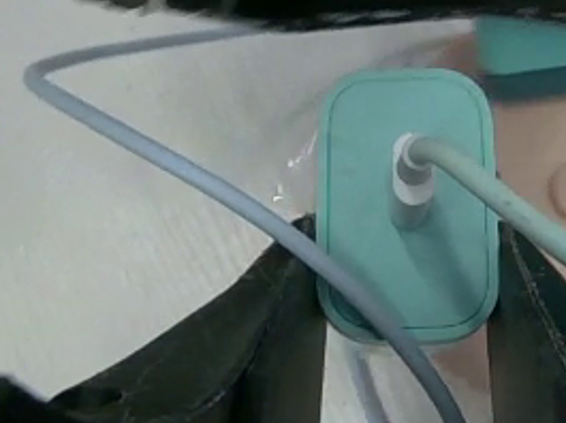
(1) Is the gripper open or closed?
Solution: Closed around an object
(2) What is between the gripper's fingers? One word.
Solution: Charger
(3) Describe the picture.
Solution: A gripper with dark fingers is around a pale teal charger with a cable plugged into it, while another stretch of cable crosses in front over a pale surface.
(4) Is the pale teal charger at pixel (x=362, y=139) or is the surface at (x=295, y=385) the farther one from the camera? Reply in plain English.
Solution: Between the pale teal charger at pixel (x=362, y=139) and the surface at (x=295, y=385), the more distant from the lens is the pale teal charger at pixel (x=362, y=139).
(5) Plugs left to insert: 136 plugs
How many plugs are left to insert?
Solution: 136 plugs
